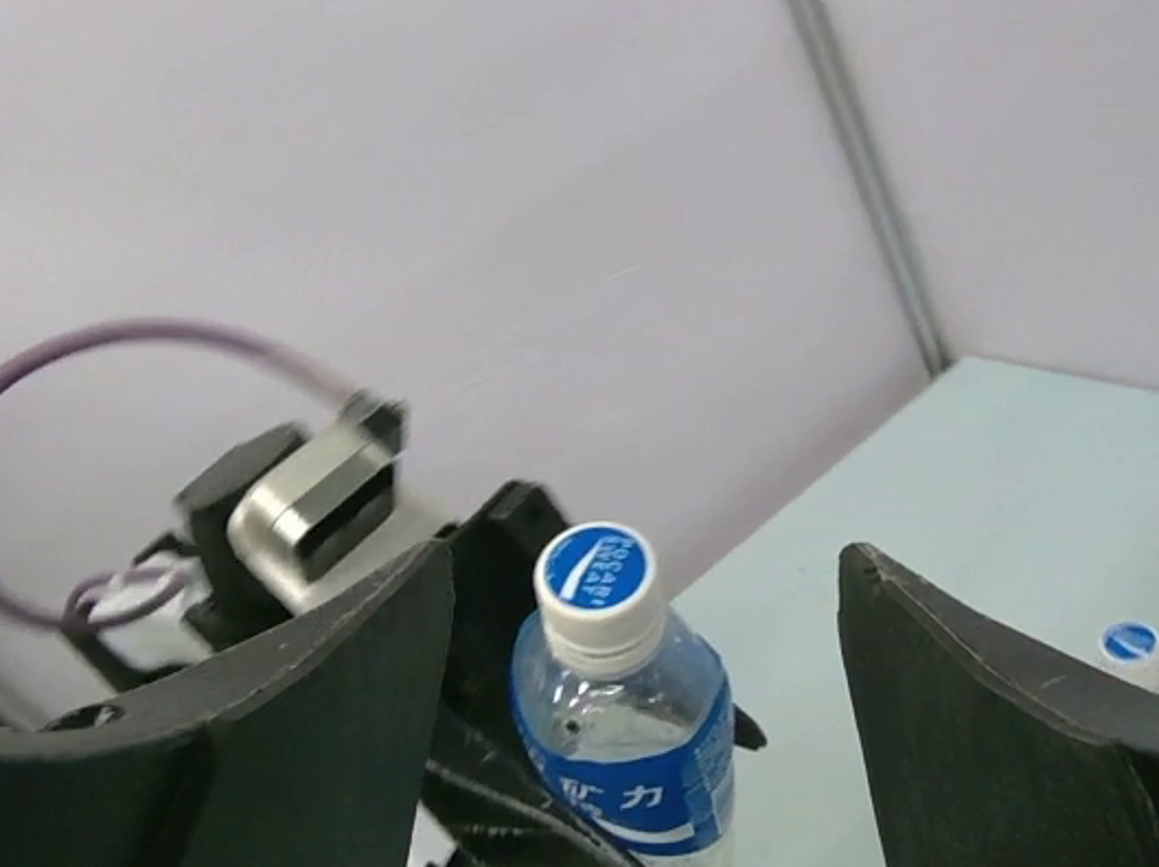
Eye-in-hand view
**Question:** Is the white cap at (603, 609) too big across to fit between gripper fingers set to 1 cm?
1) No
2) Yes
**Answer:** 2)

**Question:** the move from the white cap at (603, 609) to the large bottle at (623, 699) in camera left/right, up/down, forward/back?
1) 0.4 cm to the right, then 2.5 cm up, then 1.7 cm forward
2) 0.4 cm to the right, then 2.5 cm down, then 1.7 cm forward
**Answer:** 2)

